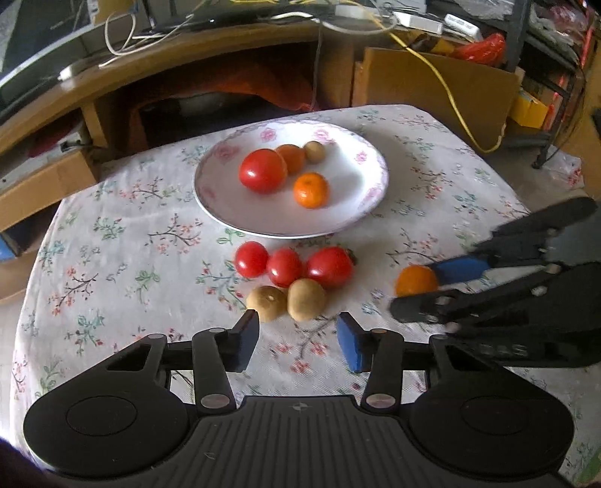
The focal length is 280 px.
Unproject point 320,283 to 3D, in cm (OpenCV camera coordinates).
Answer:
(1.5, 2.2, 20.0)

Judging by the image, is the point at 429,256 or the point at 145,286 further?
the point at 429,256

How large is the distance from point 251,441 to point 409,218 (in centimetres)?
24.7

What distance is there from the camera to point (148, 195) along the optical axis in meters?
0.280

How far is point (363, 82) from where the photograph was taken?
1.221ft

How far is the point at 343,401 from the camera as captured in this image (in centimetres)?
6.1

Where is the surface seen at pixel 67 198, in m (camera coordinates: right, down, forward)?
(-0.319, -0.076, 0.282)

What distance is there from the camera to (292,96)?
452 millimetres

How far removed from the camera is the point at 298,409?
5.8 centimetres

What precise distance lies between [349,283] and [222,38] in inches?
12.81

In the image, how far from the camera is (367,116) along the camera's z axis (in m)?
0.370

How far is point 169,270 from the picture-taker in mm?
218

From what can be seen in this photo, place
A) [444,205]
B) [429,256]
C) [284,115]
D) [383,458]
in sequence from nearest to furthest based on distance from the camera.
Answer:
[383,458], [429,256], [444,205], [284,115]

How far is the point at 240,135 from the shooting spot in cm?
29.2

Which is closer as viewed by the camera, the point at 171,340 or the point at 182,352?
the point at 182,352

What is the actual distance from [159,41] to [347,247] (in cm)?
37.9

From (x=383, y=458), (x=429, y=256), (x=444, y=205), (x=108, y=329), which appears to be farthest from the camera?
(x=444, y=205)

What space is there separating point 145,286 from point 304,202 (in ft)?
0.506

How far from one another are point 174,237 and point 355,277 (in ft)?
0.539

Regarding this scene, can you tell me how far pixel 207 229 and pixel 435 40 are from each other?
0.468 meters

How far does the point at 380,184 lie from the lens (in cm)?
23.7

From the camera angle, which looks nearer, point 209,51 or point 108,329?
point 108,329

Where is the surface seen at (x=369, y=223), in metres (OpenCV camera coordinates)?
(0.064, -0.027, 0.251)
